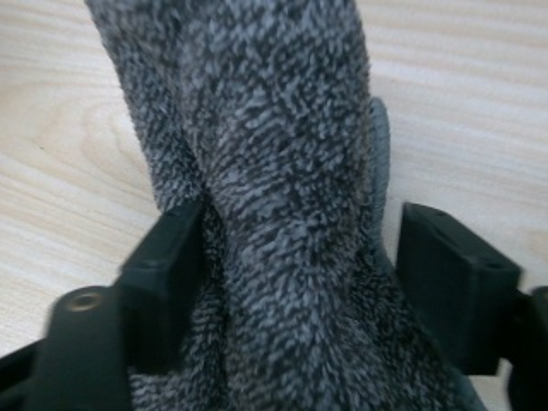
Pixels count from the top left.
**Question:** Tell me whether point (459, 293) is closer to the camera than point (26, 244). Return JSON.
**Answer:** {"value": true}

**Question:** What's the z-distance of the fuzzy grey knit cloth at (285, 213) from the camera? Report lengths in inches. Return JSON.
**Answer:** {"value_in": 2.9}

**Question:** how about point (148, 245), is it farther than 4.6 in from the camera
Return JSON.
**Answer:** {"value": false}

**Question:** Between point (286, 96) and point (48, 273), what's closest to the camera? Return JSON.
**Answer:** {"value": "point (286, 96)"}

